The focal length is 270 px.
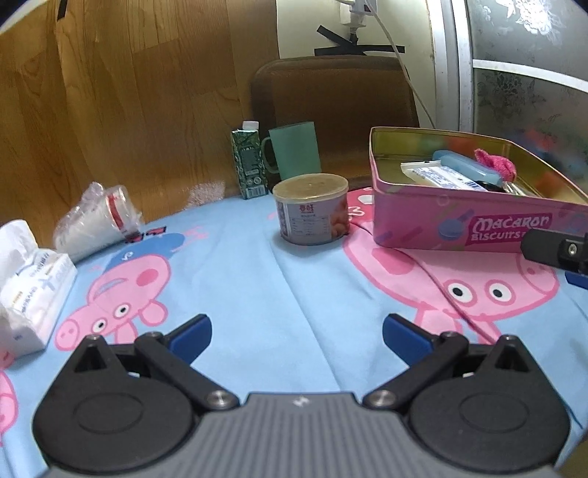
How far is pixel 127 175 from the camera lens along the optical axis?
415 millimetres

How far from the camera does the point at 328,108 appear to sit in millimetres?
464

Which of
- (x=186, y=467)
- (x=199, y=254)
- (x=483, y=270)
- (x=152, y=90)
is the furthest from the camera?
(x=152, y=90)

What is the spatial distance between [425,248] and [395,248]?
3.2 cm

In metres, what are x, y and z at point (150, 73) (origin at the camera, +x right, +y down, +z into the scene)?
(-0.256, -0.301, 0.337)

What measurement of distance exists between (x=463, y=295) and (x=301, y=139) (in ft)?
1.132

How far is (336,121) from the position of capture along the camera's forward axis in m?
0.481

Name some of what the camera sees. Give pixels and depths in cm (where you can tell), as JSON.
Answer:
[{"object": "white printed packet", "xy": [437, 177], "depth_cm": 29.0}, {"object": "green carton", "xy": [248, 161], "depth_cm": 42.1}, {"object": "pink biscuit tin", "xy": [459, 220], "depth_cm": 23.1}, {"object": "white tissue pack", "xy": [29, 282]}, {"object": "pink fluffy cloth", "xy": [495, 161], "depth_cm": 34.2}, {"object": "green mug", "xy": [291, 148], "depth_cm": 43.2}]

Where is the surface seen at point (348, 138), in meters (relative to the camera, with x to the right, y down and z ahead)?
(0.093, -0.223, 0.503)

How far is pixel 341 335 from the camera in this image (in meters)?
0.189

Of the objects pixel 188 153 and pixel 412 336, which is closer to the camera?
pixel 412 336

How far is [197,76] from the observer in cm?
37.3

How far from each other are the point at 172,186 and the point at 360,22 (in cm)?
48.6

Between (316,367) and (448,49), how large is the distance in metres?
0.718

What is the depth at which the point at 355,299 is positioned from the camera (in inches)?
8.40

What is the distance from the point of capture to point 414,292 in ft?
0.695

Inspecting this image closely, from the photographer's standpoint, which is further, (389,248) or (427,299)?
(389,248)

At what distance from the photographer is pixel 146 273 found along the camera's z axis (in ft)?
0.933
